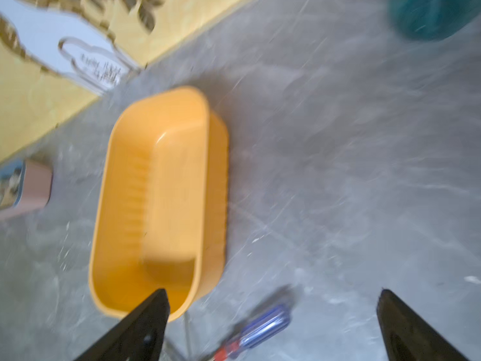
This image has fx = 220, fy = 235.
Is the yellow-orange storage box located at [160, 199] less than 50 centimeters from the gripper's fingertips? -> Yep.
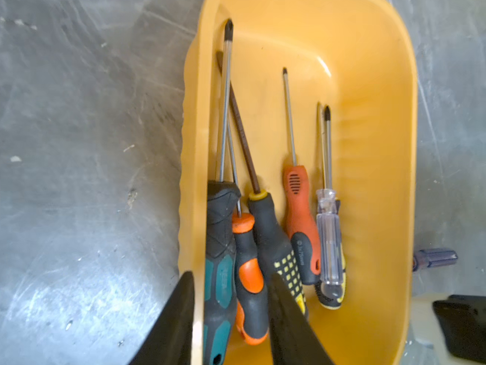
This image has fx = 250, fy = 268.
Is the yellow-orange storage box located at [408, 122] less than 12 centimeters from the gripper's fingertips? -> Nope.
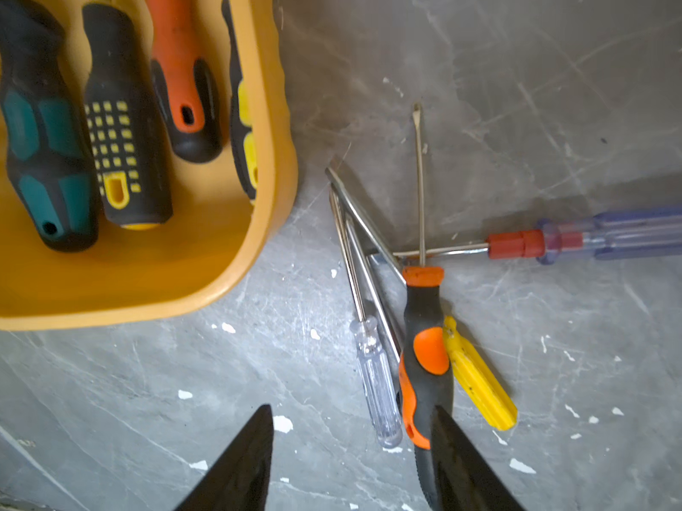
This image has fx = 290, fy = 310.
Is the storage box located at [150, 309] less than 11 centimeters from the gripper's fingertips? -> Yep.
